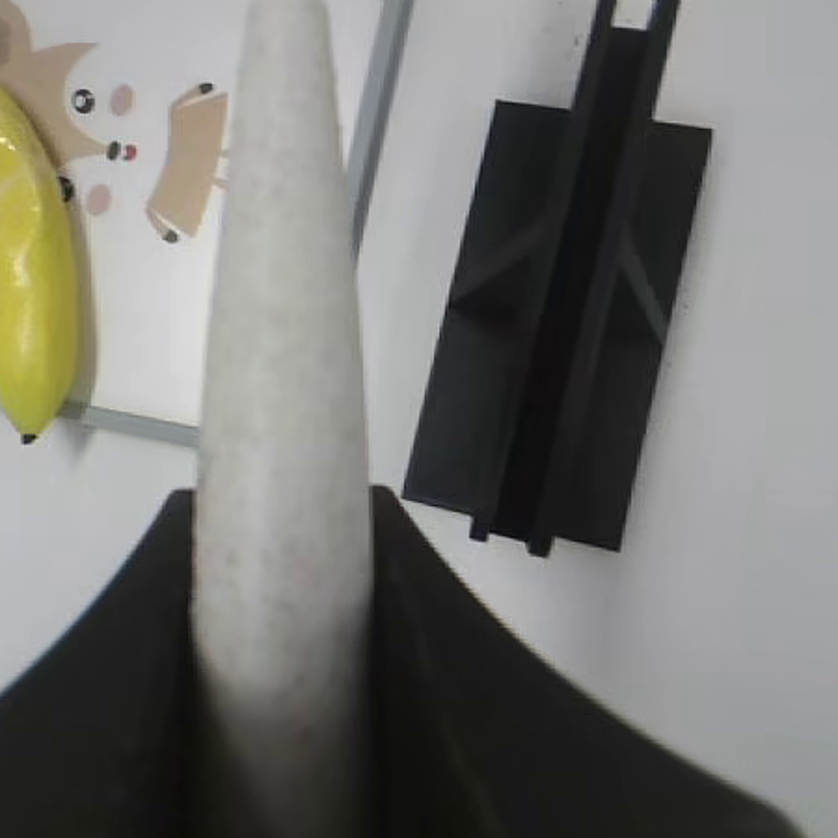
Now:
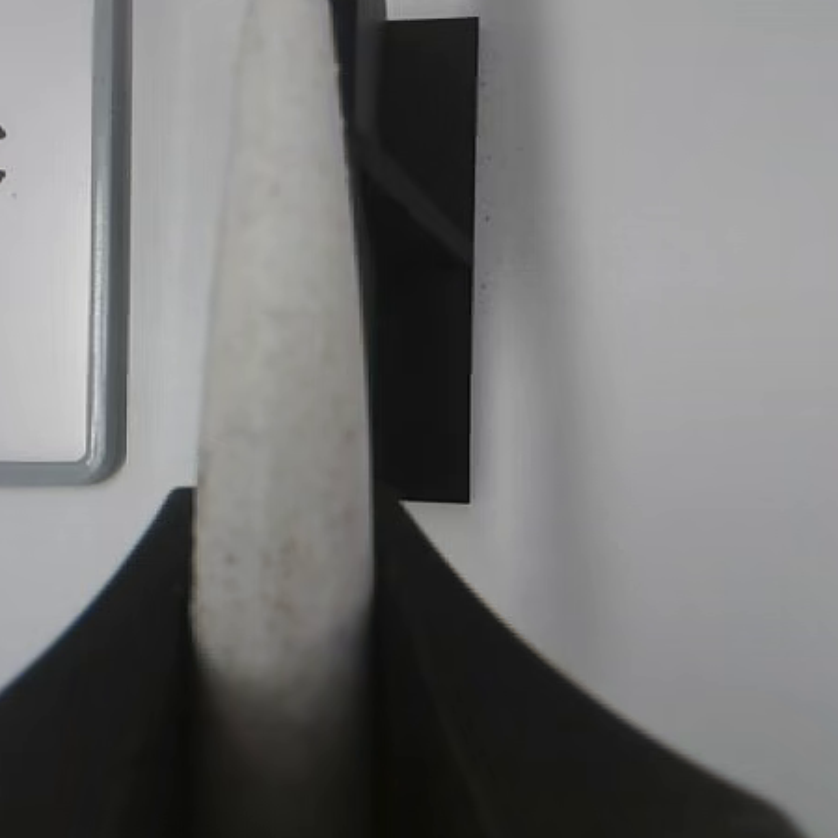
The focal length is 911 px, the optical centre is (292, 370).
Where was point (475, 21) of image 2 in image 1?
[709, 133]
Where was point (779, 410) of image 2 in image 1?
out of view
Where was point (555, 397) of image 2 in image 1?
[718, 478]
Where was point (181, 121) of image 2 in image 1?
[424, 172]
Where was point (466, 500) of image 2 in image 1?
[617, 551]
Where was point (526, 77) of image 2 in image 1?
[747, 189]
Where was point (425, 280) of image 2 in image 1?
[618, 351]
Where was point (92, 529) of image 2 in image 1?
hidden
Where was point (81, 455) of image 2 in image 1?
hidden
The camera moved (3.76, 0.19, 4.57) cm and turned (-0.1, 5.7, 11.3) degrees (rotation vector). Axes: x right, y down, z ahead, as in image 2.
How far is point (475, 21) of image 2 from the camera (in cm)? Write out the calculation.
Same point in image 1: (709, 133)
Lens distortion: small
Without the rotation = (709, 133) rotated by (0.1, -5.7, -11.3) degrees = (553, 74)
Shift in x = 553 - 475 = 78 px
Pixels from centre = 553 - 292 = 261 px
Depth = (focal length · move right - pixels from centre · move ahead) / shift = (911 · 3.76 - 261 · 4.57) / 78 = (3425.36 - 1192.77) / 78 = 2232.59 / 78 = 28.6 cm
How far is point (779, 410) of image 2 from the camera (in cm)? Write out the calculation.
Same point in image 1: out of view, so can't triangulate
Depth ≈ 27.8 cm
